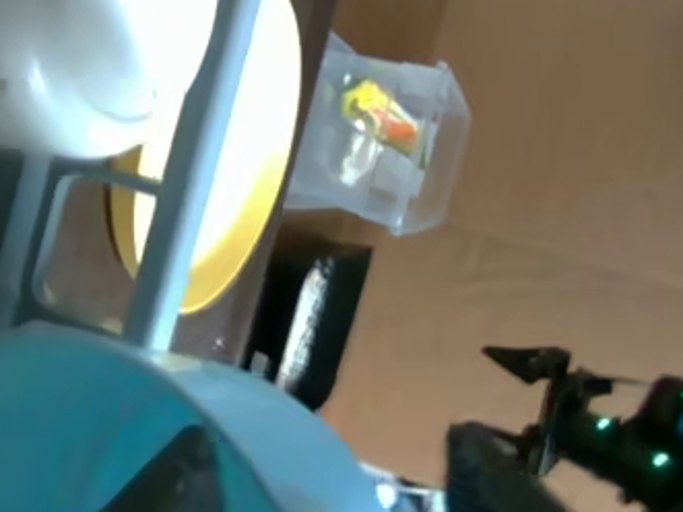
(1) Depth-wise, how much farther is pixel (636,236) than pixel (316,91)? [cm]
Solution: 47.8
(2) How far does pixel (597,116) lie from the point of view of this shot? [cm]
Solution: 100.1
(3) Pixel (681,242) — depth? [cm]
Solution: 98.4
